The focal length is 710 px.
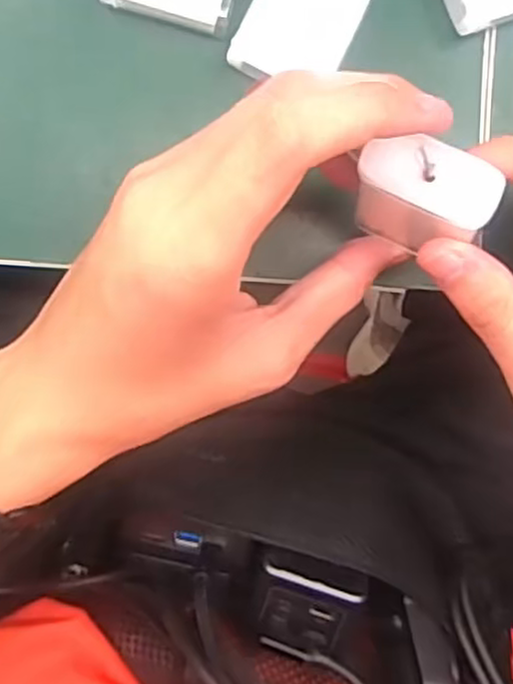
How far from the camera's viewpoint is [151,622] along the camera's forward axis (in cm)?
35.1

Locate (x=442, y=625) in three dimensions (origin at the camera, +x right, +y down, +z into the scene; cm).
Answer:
(9.3, 13.9, 37.4)

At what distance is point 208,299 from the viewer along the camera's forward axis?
0.189 metres

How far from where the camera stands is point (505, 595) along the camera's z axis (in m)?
0.426

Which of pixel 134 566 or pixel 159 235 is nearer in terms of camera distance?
pixel 159 235

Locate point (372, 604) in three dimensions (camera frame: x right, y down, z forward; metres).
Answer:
(0.067, 0.147, 0.428)

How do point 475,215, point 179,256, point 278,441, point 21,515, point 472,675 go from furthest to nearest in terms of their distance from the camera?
point 278,441
point 472,675
point 21,515
point 475,215
point 179,256

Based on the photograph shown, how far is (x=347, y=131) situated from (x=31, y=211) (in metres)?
0.157

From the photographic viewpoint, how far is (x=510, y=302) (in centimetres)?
21.5

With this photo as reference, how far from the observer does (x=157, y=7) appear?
0.869ft

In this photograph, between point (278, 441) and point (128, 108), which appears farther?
point (278, 441)

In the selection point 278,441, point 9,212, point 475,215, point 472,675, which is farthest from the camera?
point 278,441

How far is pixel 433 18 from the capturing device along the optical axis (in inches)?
10.87

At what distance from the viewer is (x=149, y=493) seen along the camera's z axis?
1.301 feet

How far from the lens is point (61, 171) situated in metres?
0.276

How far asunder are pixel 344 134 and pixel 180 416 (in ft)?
0.357

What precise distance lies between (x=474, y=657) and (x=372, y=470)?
10.5 cm

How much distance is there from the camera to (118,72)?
0.906ft

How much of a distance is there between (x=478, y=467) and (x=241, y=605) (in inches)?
6.41

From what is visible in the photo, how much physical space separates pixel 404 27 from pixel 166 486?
0.261 metres

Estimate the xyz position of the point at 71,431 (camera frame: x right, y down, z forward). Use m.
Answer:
(-0.057, 0.027, 0.230)

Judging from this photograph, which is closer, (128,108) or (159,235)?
(159,235)

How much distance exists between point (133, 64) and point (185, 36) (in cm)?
2.4
